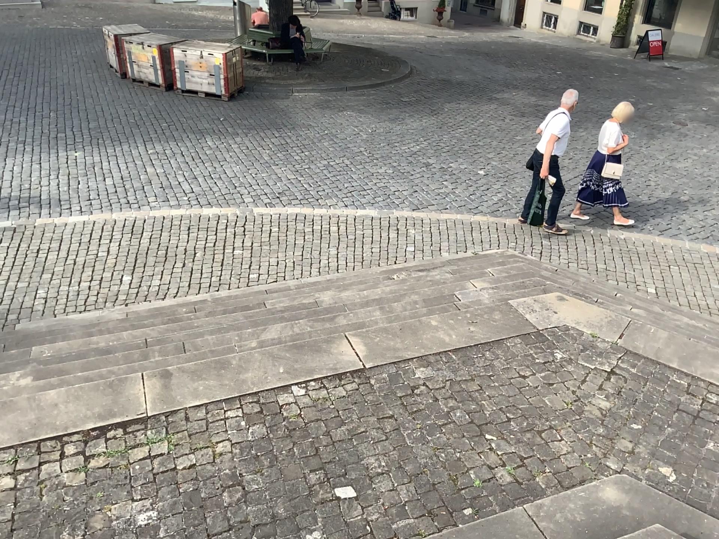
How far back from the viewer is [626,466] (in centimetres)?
281

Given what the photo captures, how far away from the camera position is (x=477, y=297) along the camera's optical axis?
4.45m

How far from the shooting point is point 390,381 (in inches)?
131

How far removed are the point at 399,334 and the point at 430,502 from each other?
4.30 ft

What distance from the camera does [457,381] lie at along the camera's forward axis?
3.33 meters

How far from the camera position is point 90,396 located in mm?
3141

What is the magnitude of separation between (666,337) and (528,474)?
1601 millimetres

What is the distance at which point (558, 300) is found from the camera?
13.5 feet

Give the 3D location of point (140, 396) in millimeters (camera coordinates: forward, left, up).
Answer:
(3133, 1121, -663)

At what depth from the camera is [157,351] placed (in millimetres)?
4004

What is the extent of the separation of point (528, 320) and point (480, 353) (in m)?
0.54

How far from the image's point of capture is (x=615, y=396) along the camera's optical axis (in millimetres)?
3260

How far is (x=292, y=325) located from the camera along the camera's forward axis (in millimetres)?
4297

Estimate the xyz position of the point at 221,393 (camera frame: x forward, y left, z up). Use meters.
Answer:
(3.14, 0.69, -0.65)

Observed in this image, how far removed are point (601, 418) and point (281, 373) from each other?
1726 mm

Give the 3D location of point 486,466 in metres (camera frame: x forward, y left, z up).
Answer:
(2.81, -0.62, -0.92)
